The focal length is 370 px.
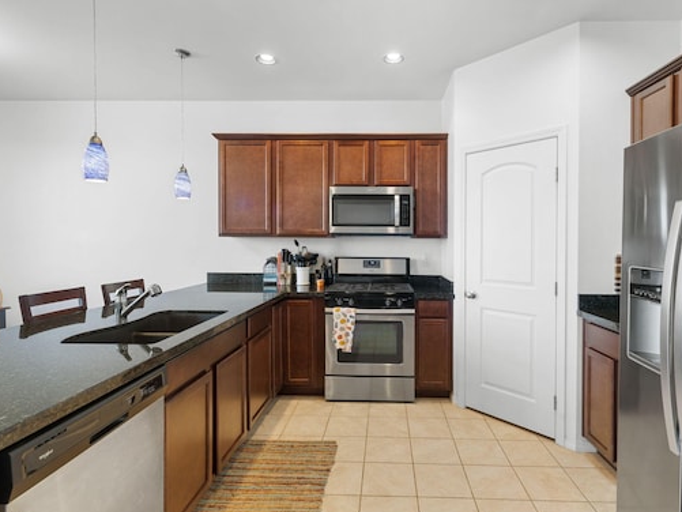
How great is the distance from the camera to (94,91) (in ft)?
12.4

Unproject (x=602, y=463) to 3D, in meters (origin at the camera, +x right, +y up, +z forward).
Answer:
(1.59, -1.26, 2.18)

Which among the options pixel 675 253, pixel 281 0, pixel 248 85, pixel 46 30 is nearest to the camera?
pixel 675 253

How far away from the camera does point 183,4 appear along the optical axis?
2.33 metres

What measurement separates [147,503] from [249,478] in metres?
0.87

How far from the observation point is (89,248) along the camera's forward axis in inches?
159

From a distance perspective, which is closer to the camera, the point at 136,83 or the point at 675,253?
the point at 675,253

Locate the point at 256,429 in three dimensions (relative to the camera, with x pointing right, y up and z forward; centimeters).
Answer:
(-59, -124, 271)

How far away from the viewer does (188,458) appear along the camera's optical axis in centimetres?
167

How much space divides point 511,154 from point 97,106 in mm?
4055

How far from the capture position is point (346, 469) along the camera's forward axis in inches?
86.4

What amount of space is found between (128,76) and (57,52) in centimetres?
50

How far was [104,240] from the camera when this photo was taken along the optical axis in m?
4.04

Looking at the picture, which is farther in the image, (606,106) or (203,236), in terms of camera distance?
(203,236)

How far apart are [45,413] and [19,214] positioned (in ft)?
13.6

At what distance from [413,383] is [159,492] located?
2.09m

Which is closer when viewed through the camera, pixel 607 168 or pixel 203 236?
pixel 607 168

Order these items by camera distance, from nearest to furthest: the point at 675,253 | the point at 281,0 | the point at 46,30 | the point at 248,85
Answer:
the point at 675,253
the point at 281,0
the point at 46,30
the point at 248,85

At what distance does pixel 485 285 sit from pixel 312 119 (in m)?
2.39

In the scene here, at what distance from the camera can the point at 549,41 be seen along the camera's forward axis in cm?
244

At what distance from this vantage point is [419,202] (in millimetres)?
3432

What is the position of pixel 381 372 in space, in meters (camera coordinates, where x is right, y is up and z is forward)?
(0.35, -0.97, 3.10)

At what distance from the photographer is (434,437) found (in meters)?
2.51
